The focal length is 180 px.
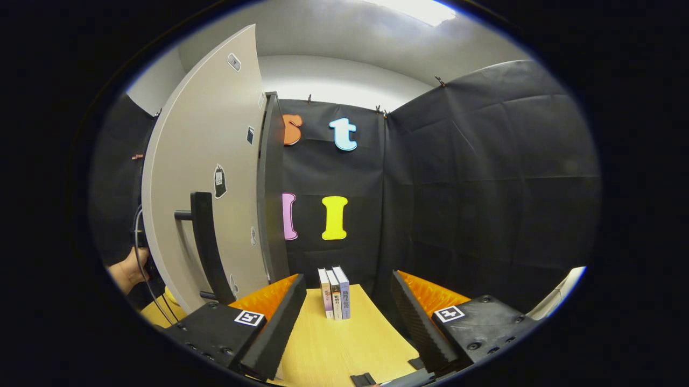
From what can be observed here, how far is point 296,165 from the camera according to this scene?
99.7 centimetres

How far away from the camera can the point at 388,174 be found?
118.2 centimetres

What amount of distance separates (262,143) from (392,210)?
962 millimetres

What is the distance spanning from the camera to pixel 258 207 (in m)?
0.392

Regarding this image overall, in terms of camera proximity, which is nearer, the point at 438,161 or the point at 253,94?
the point at 253,94

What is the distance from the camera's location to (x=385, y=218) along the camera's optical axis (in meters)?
1.185

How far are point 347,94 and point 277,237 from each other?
128.2cm

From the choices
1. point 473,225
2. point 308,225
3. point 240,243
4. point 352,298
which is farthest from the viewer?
point 308,225

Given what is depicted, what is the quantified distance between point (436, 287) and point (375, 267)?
1.230 metres

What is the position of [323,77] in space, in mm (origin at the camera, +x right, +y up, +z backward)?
(-186, 1144, -1098)

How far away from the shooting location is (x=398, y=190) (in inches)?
43.29

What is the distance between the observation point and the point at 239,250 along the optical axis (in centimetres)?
23.8

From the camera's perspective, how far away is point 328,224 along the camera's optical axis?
3.527 ft

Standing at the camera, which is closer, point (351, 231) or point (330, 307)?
point (330, 307)

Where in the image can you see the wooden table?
[334, 344]

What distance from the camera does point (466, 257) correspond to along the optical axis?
1.857 feet

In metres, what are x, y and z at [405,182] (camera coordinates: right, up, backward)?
(0.380, 0.110, -1.042)

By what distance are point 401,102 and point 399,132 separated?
581 mm
